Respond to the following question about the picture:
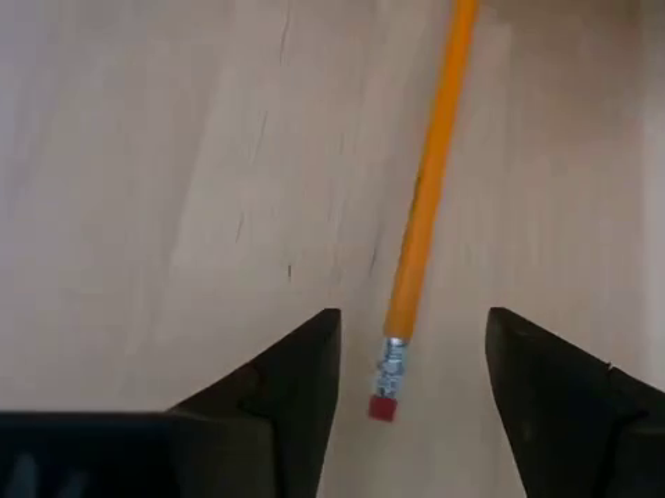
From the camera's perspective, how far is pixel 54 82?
0.146 meters

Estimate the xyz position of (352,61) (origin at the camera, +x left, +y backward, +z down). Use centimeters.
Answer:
(-0.7, -14.7, -6.1)

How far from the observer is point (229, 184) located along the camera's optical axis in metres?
0.137

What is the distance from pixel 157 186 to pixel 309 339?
0.077 meters

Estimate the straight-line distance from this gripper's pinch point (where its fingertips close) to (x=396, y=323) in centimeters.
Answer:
1.5

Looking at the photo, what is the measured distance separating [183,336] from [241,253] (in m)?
0.027

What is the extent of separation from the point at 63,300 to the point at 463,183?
0.119m

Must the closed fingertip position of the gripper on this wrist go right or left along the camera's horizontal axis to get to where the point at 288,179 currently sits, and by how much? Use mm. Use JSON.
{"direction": "left", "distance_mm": 33}

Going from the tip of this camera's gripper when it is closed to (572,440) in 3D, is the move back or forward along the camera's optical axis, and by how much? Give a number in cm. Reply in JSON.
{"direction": "back", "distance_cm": 4.3}

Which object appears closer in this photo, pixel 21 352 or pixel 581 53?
pixel 21 352

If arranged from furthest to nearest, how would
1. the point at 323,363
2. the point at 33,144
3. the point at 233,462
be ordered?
the point at 33,144 > the point at 323,363 > the point at 233,462

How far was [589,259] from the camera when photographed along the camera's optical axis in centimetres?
12.9

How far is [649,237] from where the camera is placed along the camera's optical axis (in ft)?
0.430

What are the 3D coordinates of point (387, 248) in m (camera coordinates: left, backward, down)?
(-0.016, -0.131, 0.000)

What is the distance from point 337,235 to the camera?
0.132 meters

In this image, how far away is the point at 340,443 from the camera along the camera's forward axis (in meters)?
0.117

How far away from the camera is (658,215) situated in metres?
0.133

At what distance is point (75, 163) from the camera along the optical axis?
138mm

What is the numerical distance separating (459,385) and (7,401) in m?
0.117

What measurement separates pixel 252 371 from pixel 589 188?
119 mm

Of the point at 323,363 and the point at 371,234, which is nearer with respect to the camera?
the point at 323,363

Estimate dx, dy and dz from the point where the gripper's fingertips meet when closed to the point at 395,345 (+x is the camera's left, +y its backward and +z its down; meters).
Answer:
(0.002, -0.015, 0.006)

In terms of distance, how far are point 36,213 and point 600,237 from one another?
0.546 feet

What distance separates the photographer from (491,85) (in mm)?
145

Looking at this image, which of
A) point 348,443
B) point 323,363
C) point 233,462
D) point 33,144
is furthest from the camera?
point 33,144

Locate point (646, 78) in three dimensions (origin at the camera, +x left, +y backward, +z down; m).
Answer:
(-0.108, -0.145, -0.059)

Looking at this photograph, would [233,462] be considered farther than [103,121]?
No
